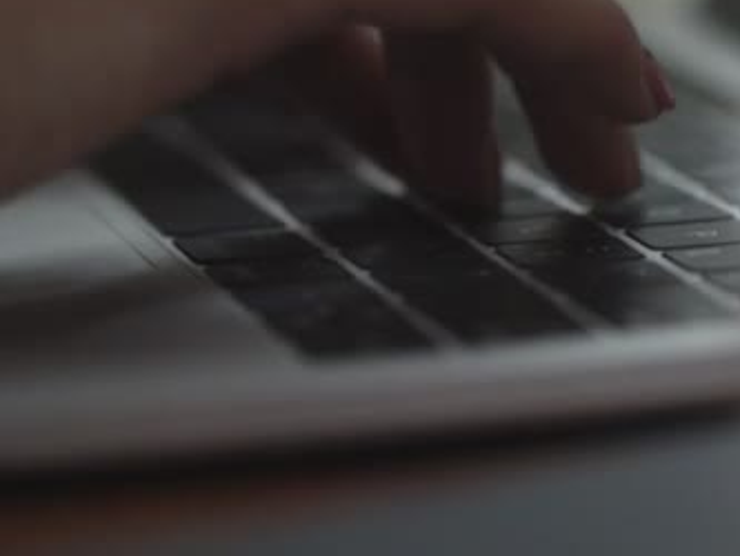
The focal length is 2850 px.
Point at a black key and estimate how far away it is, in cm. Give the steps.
Position in the image: (334, 321)
Edges: (236, 296), (430, 341)
Span in pixels = √((430 − 236)² + (341 − 296)²) = 199 px
Real span ≈ 2.4 cm
Depth = focal length × real span / span in pixels = 2850 × 2.4 / 199 = 34.4 cm
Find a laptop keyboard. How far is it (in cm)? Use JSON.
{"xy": [450, 263], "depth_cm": 37.9}
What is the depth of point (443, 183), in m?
0.414
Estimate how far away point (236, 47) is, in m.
0.357
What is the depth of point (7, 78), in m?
0.343
